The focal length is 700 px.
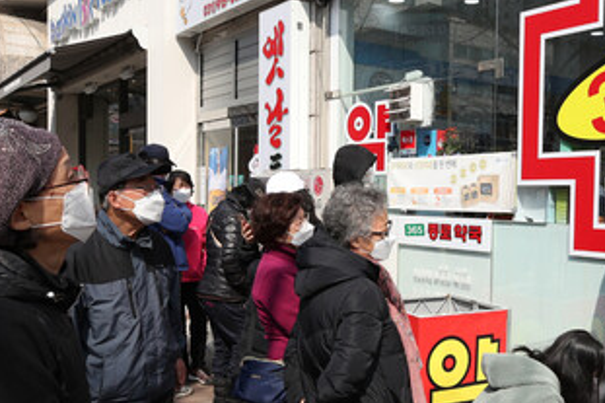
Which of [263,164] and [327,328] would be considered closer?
[327,328]

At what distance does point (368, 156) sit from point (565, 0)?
6.34ft

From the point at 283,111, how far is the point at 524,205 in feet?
11.6

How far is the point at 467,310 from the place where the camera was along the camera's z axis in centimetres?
496

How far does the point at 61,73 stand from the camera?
12937 mm

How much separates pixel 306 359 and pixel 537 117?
2.95m

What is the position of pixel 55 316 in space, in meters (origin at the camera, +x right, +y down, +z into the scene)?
(-0.51, 0.24, 1.53)

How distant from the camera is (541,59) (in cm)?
489

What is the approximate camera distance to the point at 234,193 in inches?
216

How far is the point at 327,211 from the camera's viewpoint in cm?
289

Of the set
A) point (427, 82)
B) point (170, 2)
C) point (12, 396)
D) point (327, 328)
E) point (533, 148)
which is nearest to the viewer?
point (12, 396)

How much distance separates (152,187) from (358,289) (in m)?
1.08

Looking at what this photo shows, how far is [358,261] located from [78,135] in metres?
15.0

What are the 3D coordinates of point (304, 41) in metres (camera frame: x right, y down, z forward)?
(0.04, -1.71, 7.66)

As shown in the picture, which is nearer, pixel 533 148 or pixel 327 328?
pixel 327 328

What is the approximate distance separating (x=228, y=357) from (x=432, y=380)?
6.31 ft

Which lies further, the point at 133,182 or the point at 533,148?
the point at 533,148

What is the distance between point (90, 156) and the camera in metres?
16.5

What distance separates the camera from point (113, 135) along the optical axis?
15119mm

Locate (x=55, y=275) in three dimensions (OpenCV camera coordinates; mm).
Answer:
(-535, 164, 1605)

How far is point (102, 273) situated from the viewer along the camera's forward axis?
9.71 feet

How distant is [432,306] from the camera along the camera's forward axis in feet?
17.2

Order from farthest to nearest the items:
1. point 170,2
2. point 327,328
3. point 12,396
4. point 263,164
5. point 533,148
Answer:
point 170,2
point 263,164
point 533,148
point 327,328
point 12,396
